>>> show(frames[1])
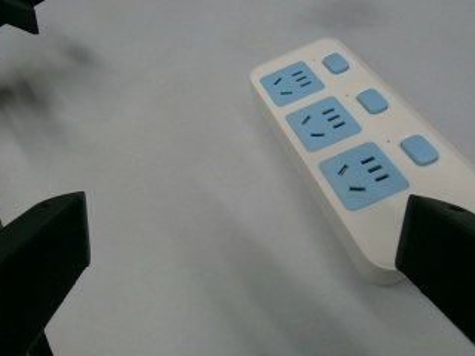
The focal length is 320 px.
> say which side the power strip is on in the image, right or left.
right
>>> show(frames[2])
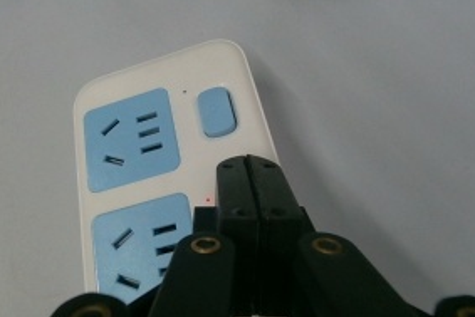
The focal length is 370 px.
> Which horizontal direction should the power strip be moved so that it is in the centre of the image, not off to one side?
right
